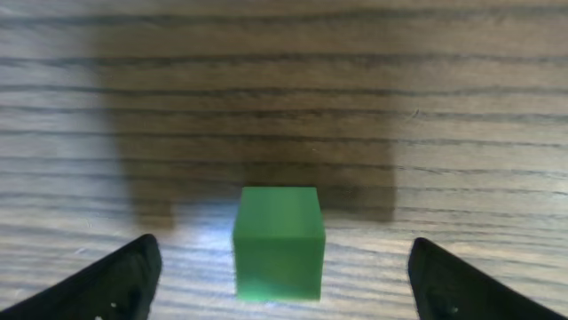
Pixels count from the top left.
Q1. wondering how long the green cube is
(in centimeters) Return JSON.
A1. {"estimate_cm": 3.6}

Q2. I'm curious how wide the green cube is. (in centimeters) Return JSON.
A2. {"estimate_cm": 2.5}

